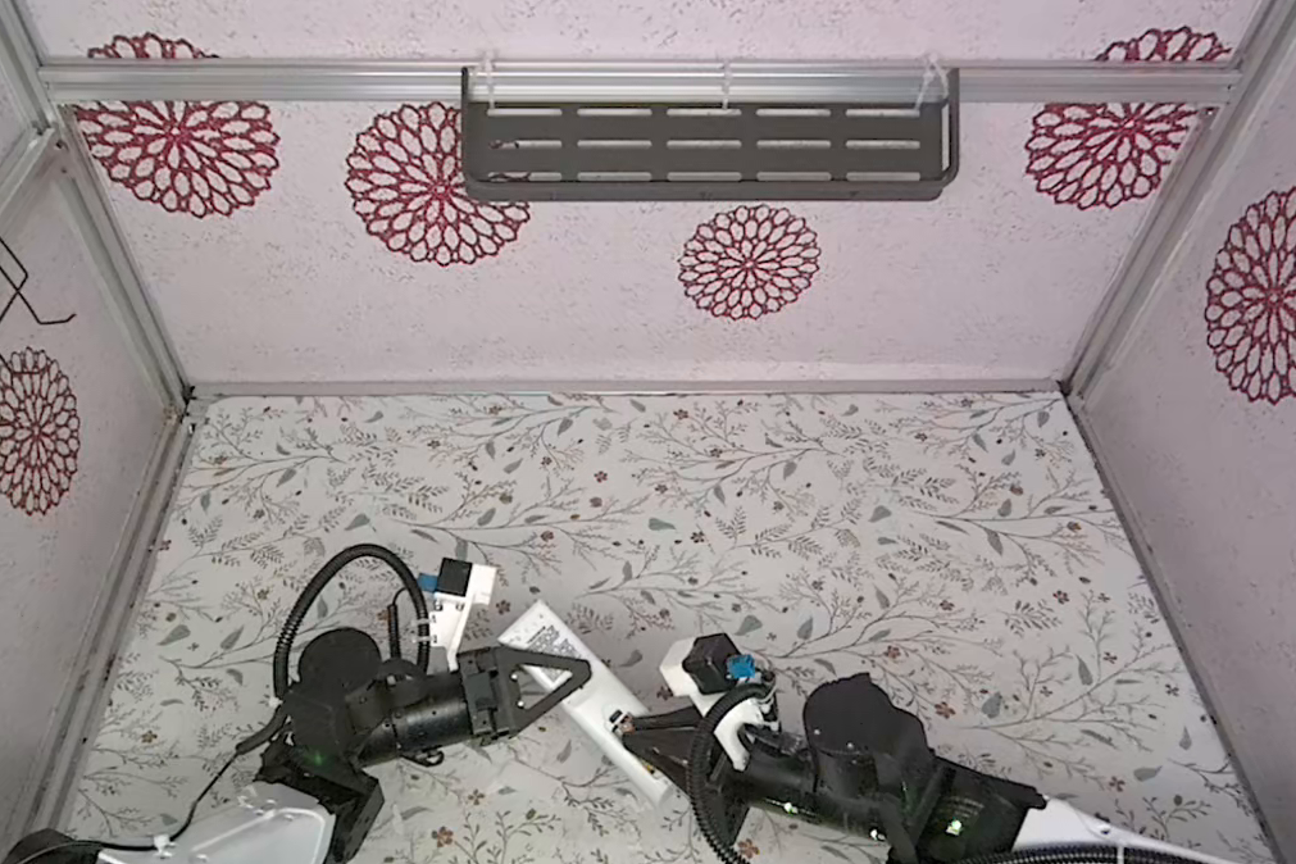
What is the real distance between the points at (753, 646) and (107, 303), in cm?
84.3
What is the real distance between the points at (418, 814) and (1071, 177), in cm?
96.6
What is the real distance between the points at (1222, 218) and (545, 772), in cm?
91.3
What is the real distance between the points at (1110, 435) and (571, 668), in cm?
88.0
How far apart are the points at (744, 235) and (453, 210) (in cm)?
33.9
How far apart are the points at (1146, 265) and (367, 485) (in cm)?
94.9
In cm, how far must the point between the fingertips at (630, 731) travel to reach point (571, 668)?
6.7
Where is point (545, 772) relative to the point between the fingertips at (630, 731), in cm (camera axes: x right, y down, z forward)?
-7.3, 8.3, 16.7
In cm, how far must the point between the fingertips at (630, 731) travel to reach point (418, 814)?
26.6
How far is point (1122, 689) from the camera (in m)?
0.966
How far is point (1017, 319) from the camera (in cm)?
121.5
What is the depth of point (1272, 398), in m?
0.949
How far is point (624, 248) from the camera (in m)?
1.127
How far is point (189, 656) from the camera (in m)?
0.989
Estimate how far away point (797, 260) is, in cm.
115.1
